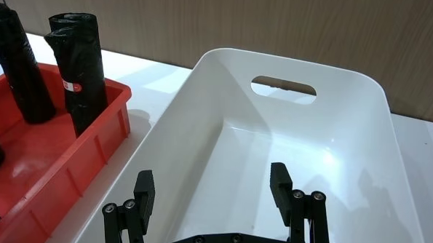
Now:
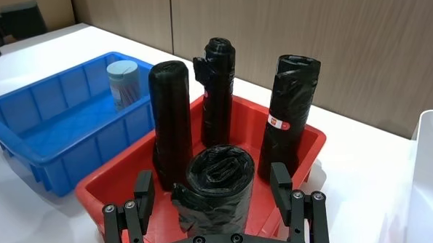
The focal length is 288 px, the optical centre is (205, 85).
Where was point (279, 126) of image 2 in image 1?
[72, 88]
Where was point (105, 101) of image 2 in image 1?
out of view
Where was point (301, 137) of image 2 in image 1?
[106, 95]
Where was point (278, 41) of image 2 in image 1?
[108, 1]
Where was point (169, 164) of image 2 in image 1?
out of view
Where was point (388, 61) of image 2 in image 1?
[202, 8]
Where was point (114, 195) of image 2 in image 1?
out of view
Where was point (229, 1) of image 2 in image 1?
out of view
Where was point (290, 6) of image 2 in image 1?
out of view
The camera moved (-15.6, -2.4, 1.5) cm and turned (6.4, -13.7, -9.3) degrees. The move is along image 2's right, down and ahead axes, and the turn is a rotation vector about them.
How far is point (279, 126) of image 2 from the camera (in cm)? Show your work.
Same point in image 1: (72, 88)
Lens distortion: small
Without the rotation = (72, 88) rotated by (-6.4, 13.7, 9.3) degrees = (147, 104)
Disparity in x = 147 - 279 = -132 px
Pixels from centre = 147 - 205 = -58 px
Depth = (focal length * move right - pixels from centre * move ahead) / disparity = (288 * (-15.6) - (-58) * 1.5) / (-132) = (-4492.8 - (-87)) / (-132) = -4405.8 / (-132) = 33.4 cm
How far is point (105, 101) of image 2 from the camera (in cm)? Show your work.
Same point in image 1: out of view, so can't triangulate
Estimated depth: about 52.5 cm
